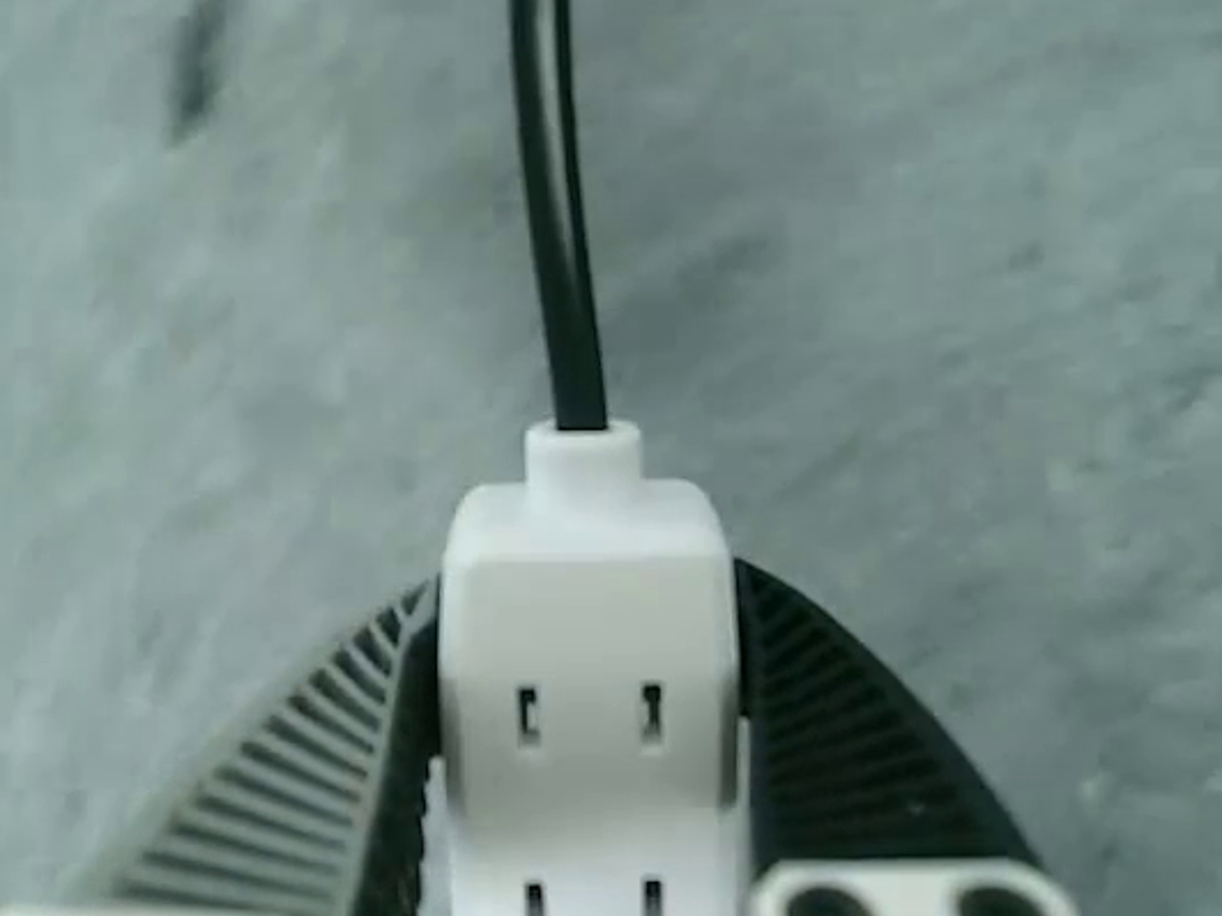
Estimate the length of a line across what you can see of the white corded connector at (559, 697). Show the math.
True size ~ 3.1 cm
Edges: (443, 700), (735, 693)
Size in pixels = sqrt((735 - 443)**2 + (700 - 693)**2) = 292 px
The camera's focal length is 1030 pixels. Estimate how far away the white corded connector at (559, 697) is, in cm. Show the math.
Depth = focal length * true size / size in pixels = 1030 * 3.1 / 292 = 10.9 cm
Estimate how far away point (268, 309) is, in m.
0.226
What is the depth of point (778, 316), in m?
0.204
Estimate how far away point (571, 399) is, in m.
0.114
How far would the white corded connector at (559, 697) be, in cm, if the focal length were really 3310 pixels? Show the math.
Depth = focal length * true size / size in pixels = 3310 * 3.1 / 292 = 35.1 cm
